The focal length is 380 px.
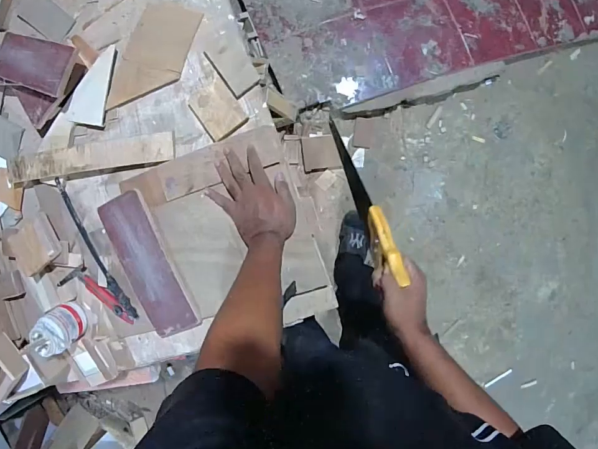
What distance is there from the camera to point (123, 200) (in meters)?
0.646

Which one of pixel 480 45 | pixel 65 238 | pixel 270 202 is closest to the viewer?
pixel 270 202

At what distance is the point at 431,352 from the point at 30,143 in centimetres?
86.2

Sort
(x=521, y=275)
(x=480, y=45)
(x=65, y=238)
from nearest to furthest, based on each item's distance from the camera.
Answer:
(x=65, y=238)
(x=480, y=45)
(x=521, y=275)

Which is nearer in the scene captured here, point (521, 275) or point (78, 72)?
point (78, 72)

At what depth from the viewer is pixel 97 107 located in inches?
24.51

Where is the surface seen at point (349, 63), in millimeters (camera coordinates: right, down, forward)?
(163, -530, 1176)

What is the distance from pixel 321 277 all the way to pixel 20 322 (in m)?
0.725

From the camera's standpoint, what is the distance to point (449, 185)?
1358 mm

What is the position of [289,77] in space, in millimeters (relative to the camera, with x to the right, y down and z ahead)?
(-32, -486, 1208)

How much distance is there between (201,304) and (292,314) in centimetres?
17.2

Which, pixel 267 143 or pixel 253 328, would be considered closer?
pixel 253 328

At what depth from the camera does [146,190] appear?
647mm

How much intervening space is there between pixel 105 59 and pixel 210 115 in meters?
0.248

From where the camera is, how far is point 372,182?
136.7cm

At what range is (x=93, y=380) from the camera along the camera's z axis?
0.730 m

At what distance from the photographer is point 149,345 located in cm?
72.9

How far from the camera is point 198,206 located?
65.5 centimetres

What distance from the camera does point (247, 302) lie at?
441 mm

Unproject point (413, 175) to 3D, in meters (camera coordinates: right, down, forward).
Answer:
(0.420, -0.180, 1.354)

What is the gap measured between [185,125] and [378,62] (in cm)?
78.7

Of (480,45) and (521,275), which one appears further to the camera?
(521,275)

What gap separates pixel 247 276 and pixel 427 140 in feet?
3.470
